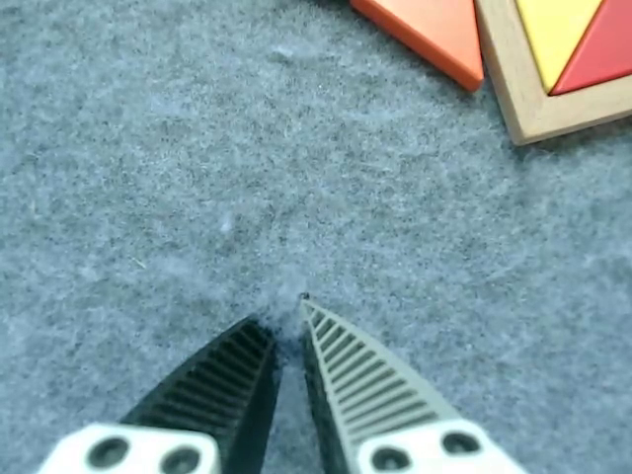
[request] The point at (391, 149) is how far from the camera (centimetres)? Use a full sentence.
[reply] Looking through the camera, the point at (391, 149) is about 13.6 centimetres away.
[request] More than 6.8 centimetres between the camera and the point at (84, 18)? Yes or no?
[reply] Yes.
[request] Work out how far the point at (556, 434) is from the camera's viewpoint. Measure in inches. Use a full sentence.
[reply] The point at (556, 434) has a depth from the camera of 4.9 inches.
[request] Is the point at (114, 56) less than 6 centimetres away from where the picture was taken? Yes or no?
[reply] No.
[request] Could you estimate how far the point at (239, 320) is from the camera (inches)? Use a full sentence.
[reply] The distance from the camera to the point at (239, 320) is 5.3 inches.
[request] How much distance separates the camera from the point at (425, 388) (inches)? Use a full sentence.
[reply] The camera is separated from the point at (425, 388) by 3.4 inches.
